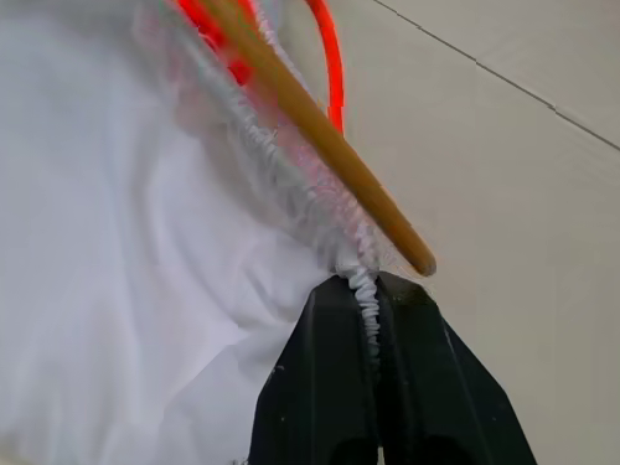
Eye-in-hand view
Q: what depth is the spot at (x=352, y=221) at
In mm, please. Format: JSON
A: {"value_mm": 91}
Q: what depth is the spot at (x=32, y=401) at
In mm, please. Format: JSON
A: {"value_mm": 150}
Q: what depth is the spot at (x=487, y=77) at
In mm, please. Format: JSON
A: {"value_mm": 280}
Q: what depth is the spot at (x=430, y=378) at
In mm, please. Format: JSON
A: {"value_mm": 65}
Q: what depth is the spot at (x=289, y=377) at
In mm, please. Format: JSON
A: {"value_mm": 67}
